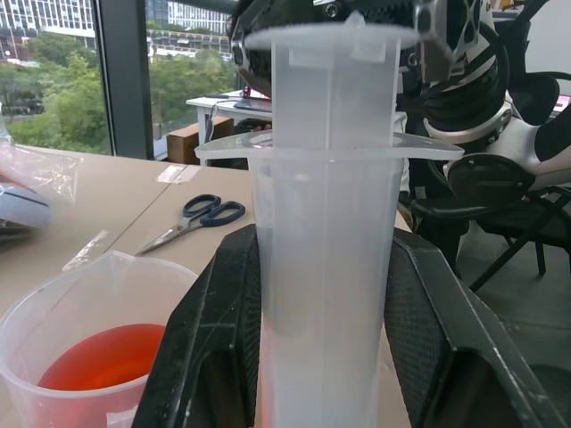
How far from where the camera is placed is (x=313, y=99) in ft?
0.242

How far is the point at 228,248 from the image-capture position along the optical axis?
8.3 centimetres

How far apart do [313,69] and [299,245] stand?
0.125ft

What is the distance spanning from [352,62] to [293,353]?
0.073 metres

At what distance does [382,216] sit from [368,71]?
3.1cm

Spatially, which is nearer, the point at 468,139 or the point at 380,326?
the point at 380,326

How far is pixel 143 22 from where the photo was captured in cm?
106.7

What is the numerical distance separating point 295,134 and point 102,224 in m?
0.432

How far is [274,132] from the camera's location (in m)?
0.078

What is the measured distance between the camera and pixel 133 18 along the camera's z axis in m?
1.041

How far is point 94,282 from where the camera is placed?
0.218 meters

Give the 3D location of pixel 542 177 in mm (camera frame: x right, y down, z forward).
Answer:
(216, -32, 292)

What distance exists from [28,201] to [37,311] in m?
0.236

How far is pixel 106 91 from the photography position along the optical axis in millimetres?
1137

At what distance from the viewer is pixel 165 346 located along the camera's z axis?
62 mm

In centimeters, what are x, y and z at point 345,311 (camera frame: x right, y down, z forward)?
(1.5, 2.3, 8.6)

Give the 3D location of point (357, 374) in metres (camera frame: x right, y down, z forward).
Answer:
(0.019, 0.042, 0.092)

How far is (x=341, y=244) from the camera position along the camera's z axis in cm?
7.9

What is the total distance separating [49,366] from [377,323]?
187 millimetres
